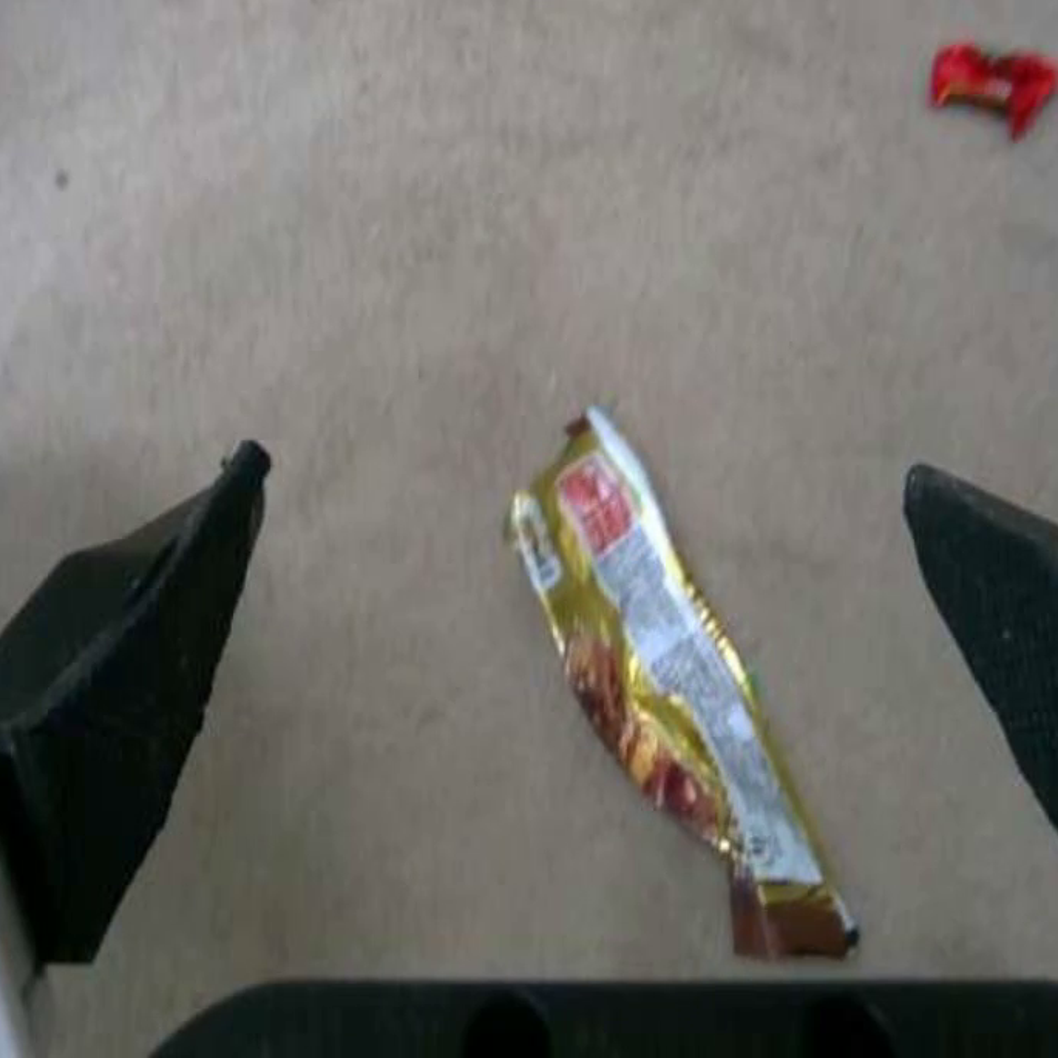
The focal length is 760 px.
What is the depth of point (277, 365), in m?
0.427
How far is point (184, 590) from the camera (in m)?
0.097
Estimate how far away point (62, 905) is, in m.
0.075
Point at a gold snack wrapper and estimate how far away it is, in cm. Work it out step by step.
Location: (655, 674)
Edge pixels: (602, 741), (745, 667)
Apparent size = √((745 − 602)² + (741 − 667)²) = 161 px
Real size ≈ 6.9 cm
Depth = focal length × real size / apparent size = 760 × 6.9 / 161 = 32.6 cm
